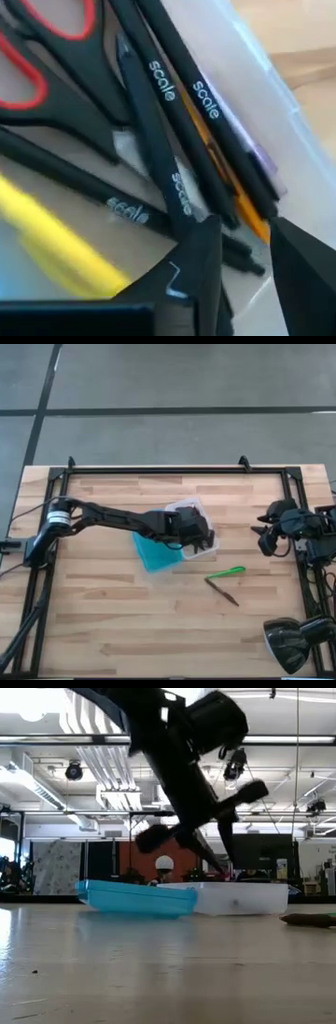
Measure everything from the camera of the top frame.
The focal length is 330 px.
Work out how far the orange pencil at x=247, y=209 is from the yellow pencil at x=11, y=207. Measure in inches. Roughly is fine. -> 4 inches
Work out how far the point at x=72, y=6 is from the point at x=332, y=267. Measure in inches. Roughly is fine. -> 6 inches
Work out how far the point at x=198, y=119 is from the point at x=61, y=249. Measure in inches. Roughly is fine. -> 3 inches
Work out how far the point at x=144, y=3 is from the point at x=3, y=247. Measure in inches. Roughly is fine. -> 4 inches
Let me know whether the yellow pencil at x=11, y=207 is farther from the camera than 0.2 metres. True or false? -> false
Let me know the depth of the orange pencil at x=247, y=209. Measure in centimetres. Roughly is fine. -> 16 centimetres
